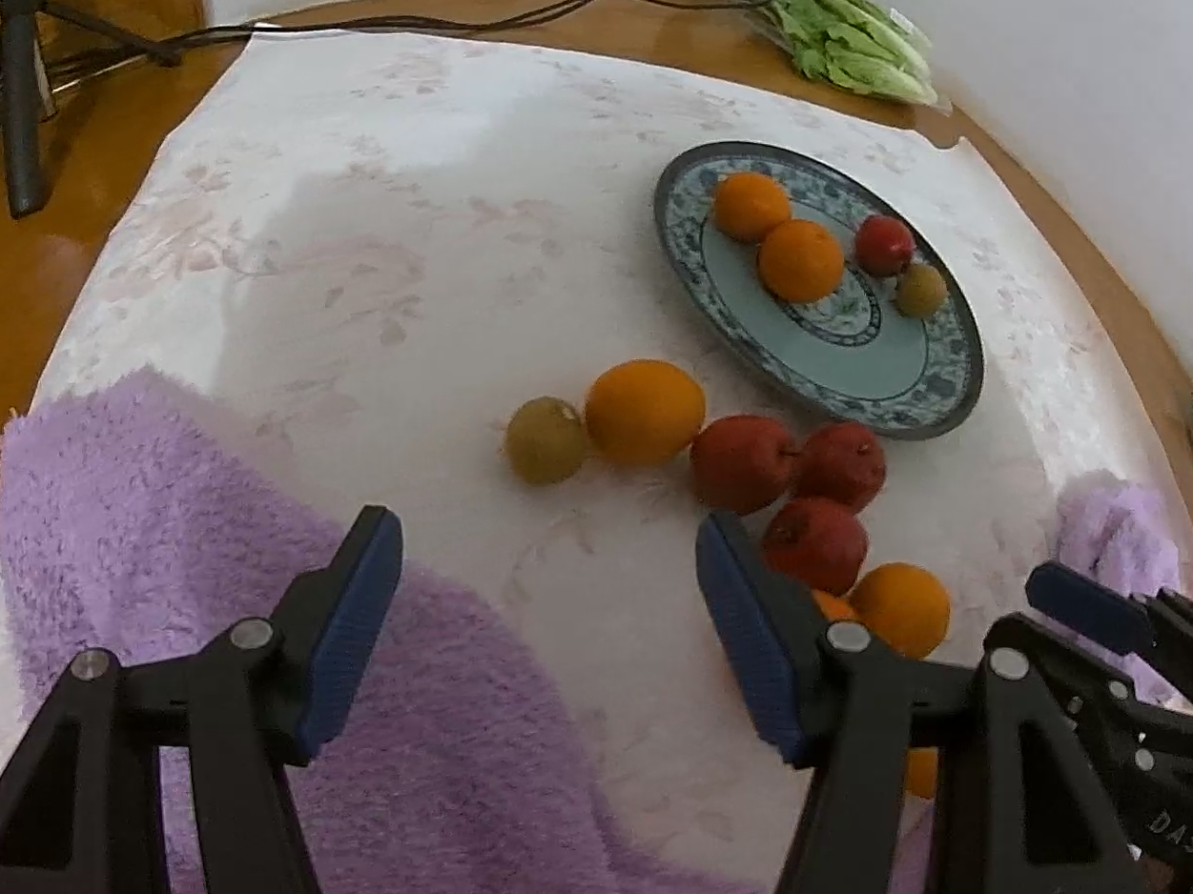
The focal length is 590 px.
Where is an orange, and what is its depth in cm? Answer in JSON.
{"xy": [646, 407], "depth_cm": 16.3}
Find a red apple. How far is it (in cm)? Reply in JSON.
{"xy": [884, 243], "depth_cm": 24.2}
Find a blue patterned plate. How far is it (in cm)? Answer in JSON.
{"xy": [879, 368], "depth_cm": 22.2}
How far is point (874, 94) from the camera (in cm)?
43.7
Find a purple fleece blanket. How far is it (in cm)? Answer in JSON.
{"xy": [461, 828], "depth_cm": 9.6}
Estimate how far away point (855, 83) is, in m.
0.43
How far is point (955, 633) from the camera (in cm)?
16.1
